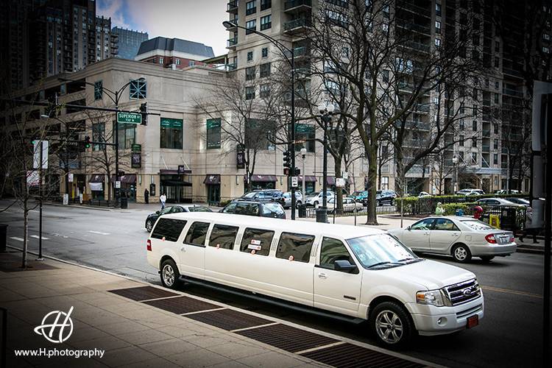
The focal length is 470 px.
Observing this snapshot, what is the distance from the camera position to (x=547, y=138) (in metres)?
5.04

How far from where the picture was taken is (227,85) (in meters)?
49.1

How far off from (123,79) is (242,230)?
2285 inches

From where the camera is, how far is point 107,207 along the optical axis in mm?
47656

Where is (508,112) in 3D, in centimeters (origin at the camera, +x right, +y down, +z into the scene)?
(2379, -725, 4819)

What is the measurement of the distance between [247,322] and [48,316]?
134 inches

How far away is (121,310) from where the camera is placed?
8695 mm

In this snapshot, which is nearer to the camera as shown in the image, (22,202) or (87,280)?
(87,280)

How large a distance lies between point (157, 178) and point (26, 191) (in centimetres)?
4397

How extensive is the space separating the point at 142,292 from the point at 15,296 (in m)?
2.49

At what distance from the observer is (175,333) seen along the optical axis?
7.25m

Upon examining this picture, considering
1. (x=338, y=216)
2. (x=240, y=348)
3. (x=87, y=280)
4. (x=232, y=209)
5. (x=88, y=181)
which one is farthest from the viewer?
(x=88, y=181)

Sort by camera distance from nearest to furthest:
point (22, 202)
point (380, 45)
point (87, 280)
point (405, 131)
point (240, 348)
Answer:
point (240, 348)
point (87, 280)
point (22, 202)
point (380, 45)
point (405, 131)

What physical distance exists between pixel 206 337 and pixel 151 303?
274 cm

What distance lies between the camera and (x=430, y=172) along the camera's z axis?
259 ft

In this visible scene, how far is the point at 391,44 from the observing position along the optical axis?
28.1 m

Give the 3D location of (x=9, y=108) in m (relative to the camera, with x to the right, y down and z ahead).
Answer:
(-12.04, -3.40, 21.30)

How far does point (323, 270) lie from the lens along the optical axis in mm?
8234

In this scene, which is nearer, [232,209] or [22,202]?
[22,202]

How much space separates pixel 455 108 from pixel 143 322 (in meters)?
75.4

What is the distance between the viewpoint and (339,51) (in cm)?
3055

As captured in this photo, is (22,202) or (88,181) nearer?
(22,202)

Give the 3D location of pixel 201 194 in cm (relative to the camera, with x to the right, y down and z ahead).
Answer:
(-920, 131, 5812)
